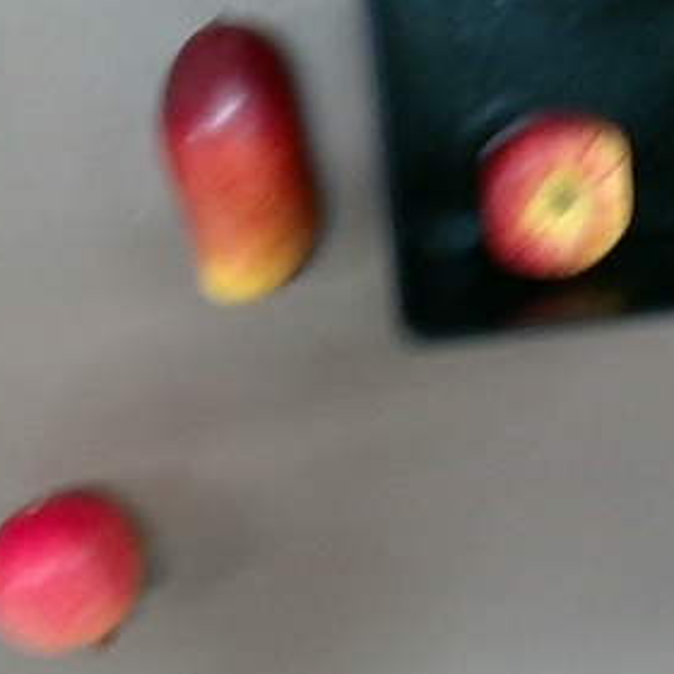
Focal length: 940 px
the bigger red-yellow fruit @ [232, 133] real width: 5.8 centimetres.
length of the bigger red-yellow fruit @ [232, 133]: 11.6 centimetres.
